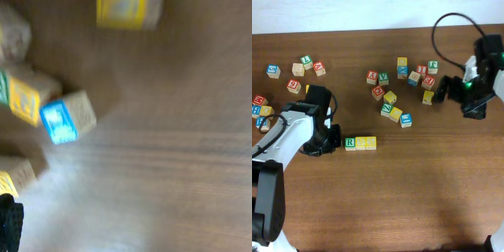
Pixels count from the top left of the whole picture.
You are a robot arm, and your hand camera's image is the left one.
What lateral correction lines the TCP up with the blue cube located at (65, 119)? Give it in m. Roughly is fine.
left 0.05 m
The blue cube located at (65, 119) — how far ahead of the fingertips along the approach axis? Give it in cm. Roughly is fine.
9 cm
